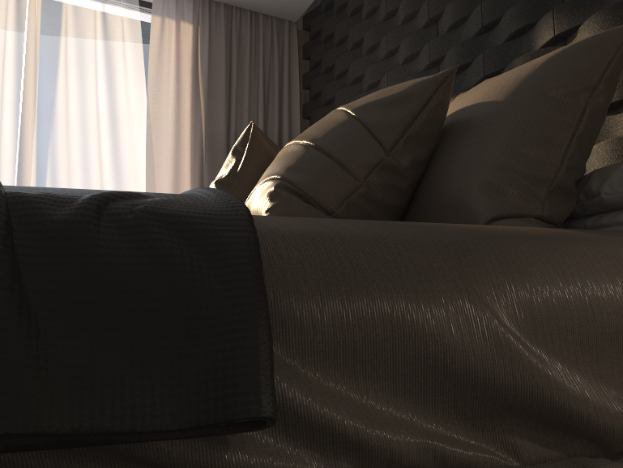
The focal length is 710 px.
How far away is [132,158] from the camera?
13.5 feet

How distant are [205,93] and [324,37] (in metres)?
0.79

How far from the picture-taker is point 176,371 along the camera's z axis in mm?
665

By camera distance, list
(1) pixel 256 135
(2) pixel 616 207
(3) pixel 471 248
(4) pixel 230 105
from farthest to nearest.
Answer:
1. (4) pixel 230 105
2. (1) pixel 256 135
3. (2) pixel 616 207
4. (3) pixel 471 248

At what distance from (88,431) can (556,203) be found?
3.59ft

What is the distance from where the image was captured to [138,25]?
424 centimetres

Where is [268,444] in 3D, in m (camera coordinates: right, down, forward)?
(-0.04, 0.20, 0.70)

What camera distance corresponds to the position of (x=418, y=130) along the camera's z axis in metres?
1.54

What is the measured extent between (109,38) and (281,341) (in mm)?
3773

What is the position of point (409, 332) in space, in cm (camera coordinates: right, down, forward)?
(11, 11, 79)

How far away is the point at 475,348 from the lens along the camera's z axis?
2.64 feet

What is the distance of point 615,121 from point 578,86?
70cm

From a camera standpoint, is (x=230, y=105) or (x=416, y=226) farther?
(x=230, y=105)

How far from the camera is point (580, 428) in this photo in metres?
0.83

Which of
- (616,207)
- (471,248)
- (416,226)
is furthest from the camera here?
(616,207)

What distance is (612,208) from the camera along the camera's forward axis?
1461mm

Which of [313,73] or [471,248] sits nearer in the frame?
[471,248]

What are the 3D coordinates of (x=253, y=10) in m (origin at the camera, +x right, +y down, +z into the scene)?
(-0.38, -1.44, 4.62)

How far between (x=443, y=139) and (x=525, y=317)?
81cm

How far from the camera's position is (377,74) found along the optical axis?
3551mm

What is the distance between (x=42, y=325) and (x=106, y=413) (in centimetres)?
9

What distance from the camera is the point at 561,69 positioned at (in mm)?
1468

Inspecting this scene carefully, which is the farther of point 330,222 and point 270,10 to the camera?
point 270,10
